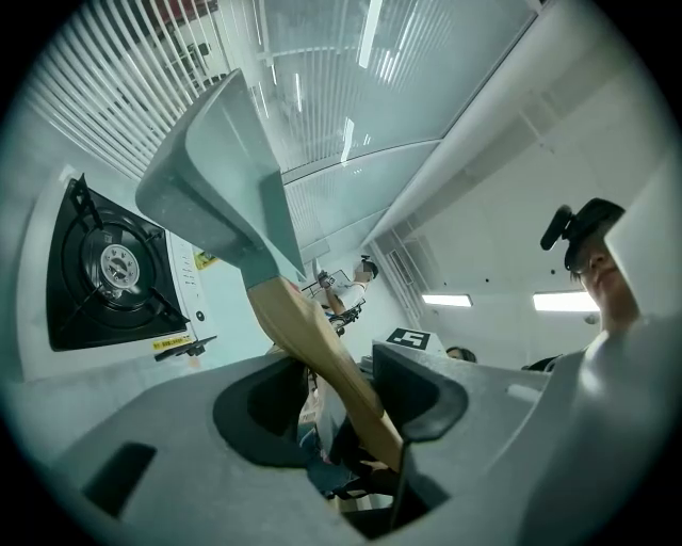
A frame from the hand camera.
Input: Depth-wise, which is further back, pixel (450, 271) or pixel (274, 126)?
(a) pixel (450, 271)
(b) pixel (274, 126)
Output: a
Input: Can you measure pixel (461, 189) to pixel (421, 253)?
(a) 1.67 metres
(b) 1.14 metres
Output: a
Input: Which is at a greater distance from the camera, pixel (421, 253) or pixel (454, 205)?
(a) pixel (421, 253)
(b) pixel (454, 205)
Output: a
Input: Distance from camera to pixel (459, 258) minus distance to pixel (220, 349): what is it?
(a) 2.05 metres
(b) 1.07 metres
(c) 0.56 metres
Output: a
